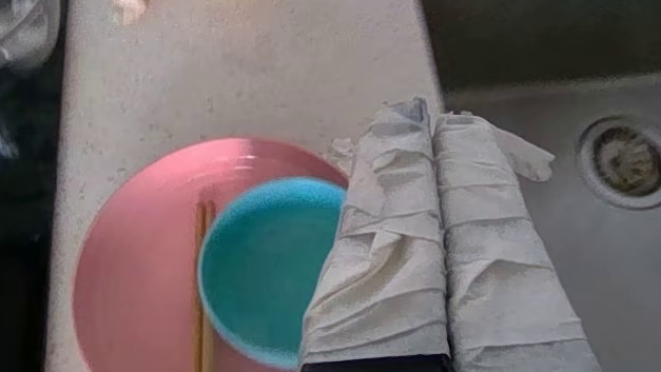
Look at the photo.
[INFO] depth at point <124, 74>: 55 cm
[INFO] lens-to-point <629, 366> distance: 65 cm
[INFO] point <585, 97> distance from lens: 79 cm
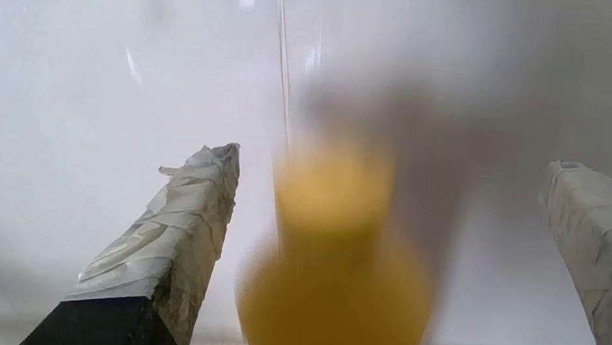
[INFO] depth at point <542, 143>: 20 cm
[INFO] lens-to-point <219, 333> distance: 30 cm
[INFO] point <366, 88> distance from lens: 20 cm
